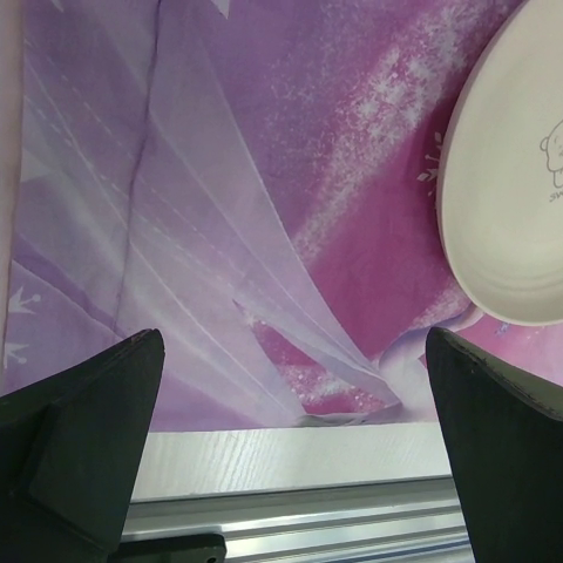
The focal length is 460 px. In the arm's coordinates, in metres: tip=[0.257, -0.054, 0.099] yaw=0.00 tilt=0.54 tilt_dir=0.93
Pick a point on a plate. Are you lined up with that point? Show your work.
Plate: pixel (548, 182)
Spot straight below the gripper: (235, 251)
Error right in the image ≈ 0.179 m
Error up in the image ≈ 0.019 m
Image right, in the arm's axes = (cos(yaw), sin(yaw)) = (cos(0.00), sin(0.00)) = (1.000, 0.000)
Image up, in the arm's axes = (-sin(yaw), cos(yaw)) = (0.000, 1.000)
Move = error right × image right + error up × image up = 0.179 × (1.000, 0.000) + 0.019 × (0.000, 1.000) = (0.179, 0.019) m
Goal = tip + move = (0.257, -0.054) + (0.179, 0.019) = (0.436, -0.035) m
Distance to move = √(0.179² + 0.019²) = 0.180 m
Lined up (within 0.02 m)? 0.180 ≥ 0.02, so no
